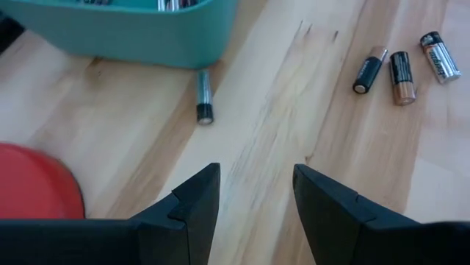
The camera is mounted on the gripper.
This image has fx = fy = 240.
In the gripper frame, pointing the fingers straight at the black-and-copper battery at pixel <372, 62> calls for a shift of 10.8cm to the right and 4.4cm up.
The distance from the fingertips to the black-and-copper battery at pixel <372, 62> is 16.7cm.
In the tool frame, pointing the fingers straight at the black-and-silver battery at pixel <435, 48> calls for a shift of 16.8cm to the right and 5.6cm up.
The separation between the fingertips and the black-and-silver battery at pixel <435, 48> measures 22.0cm.
